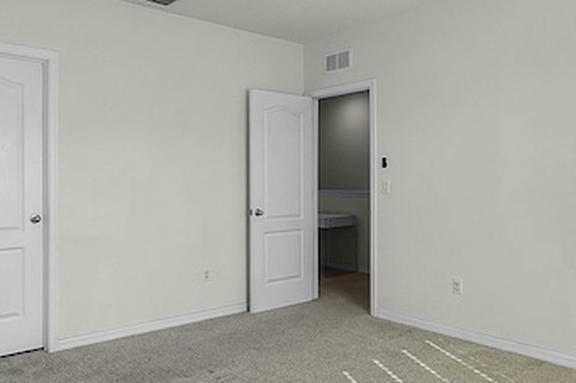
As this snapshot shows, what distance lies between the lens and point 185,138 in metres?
4.45

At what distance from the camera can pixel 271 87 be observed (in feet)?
16.6

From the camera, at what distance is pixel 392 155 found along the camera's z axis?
178 inches

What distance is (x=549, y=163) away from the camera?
11.7 ft

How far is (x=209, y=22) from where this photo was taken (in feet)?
14.9

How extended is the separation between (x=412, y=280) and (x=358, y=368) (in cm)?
119

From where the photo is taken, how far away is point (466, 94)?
13.1ft

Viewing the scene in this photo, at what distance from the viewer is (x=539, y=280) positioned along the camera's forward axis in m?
3.65

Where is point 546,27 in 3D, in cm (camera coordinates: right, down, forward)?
(172, -110, 353)

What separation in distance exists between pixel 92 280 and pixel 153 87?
5.23 ft

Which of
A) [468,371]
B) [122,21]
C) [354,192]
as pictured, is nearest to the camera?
[468,371]

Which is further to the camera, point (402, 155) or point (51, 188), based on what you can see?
point (402, 155)

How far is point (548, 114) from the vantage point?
11.7 feet

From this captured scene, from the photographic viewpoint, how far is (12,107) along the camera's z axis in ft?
11.6

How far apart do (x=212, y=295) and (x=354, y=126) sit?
3225mm

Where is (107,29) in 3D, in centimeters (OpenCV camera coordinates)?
(-140, -126, 392)

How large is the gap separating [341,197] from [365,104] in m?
1.27

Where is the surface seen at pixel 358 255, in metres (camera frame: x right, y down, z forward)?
(0.90, 0.81, 6.92)

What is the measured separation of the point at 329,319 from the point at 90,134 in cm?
251

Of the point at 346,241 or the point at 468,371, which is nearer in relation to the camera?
the point at 468,371

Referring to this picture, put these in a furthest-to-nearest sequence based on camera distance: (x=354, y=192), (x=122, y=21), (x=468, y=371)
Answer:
(x=354, y=192) → (x=122, y=21) → (x=468, y=371)

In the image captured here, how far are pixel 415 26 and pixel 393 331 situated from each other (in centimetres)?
246
